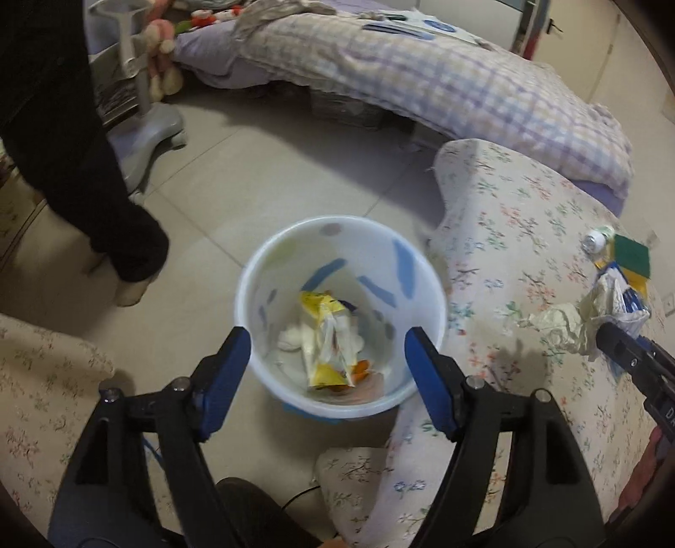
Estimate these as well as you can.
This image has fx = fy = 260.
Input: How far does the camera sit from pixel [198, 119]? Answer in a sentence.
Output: It's 876 mm away.
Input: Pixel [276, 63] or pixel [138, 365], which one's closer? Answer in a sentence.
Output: That's pixel [138, 365].
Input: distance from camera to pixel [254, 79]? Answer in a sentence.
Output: It's 712 mm away.
